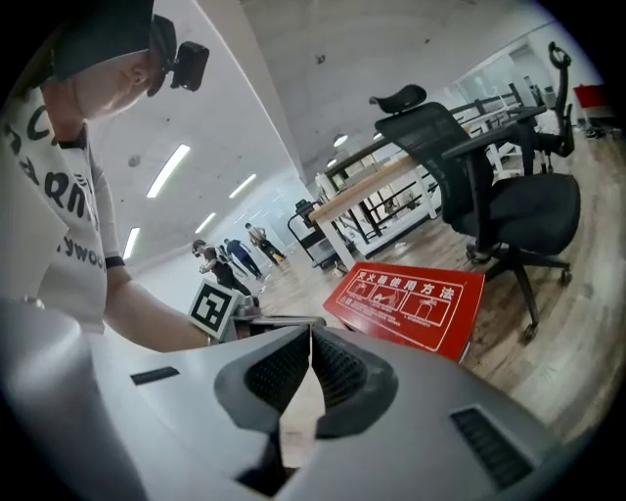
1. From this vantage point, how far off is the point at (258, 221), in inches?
About 229.9in.
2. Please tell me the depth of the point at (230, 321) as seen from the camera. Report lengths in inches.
About 6.4in.
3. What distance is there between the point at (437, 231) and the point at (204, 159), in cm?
About 505.2cm.
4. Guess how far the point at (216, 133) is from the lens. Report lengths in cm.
About 254.0cm.
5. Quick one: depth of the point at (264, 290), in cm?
About 300.3cm.
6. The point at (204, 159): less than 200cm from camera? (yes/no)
No.
